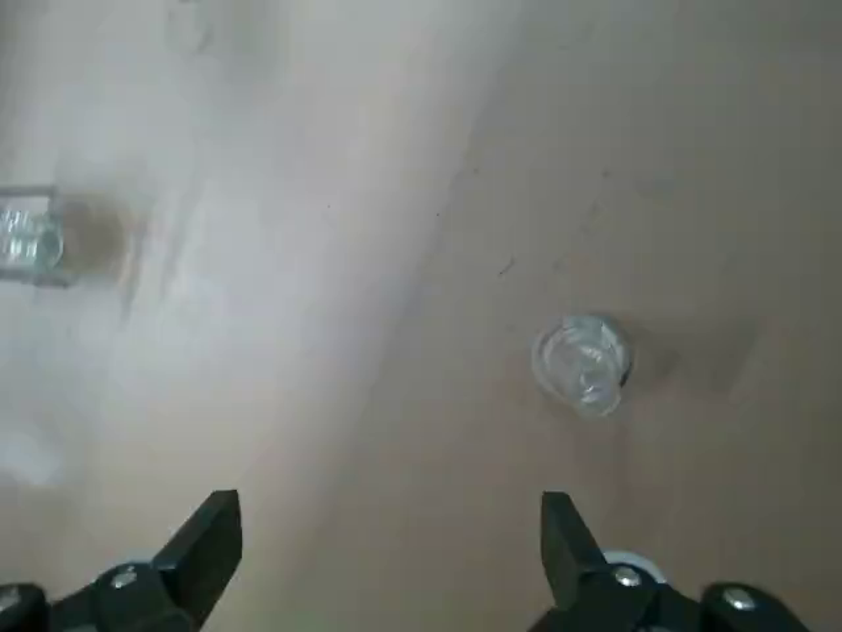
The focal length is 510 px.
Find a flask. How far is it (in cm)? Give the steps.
Position in the image: (583, 362)
Opposite edges: (544, 333), (624, 387)
Apparent size = sqrt((624 - 544)^2 + (387 - 333)^2) = 97 px
Actual size ≈ 9.2 cm
Distance = focal length * actual size / apparent size = 510 * 9.2 / 97 = 48.4 cm
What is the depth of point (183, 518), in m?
0.605
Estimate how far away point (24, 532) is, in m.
0.654
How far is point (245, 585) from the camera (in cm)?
59.7
